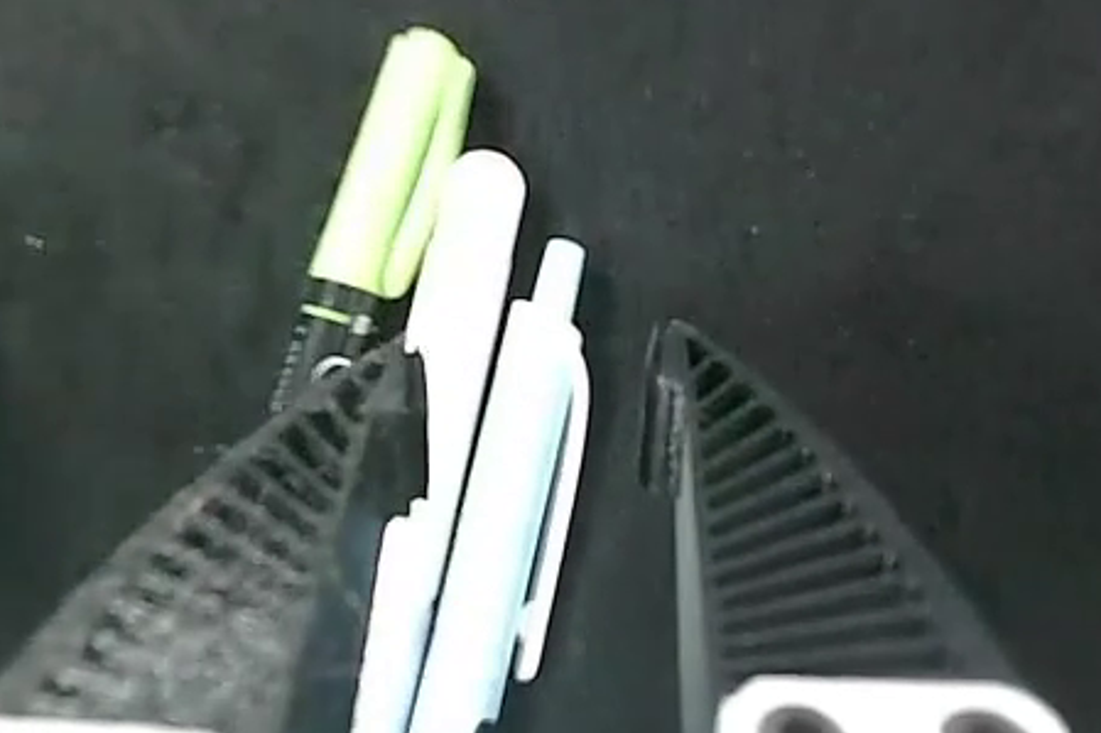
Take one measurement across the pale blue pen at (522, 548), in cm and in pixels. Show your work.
Physical size ≈ 1.5 cm
Edges: (458, 533), (560, 558)
Apparent size = √((560 − 458)² + (558 − 533)²) = 105 px
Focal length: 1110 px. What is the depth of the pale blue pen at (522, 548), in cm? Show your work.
Depth = focal length × physical size ÷ apparent size = 1110 × 1.5 ÷ 105 = 15.9 cm
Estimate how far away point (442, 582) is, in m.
0.158
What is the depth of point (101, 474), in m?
0.179
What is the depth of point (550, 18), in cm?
18.0
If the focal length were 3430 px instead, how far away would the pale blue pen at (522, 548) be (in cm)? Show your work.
Depth = focal length × physical size ÷ apparent size = 3430 × 1.5 ÷ 105 = 49.0 cm
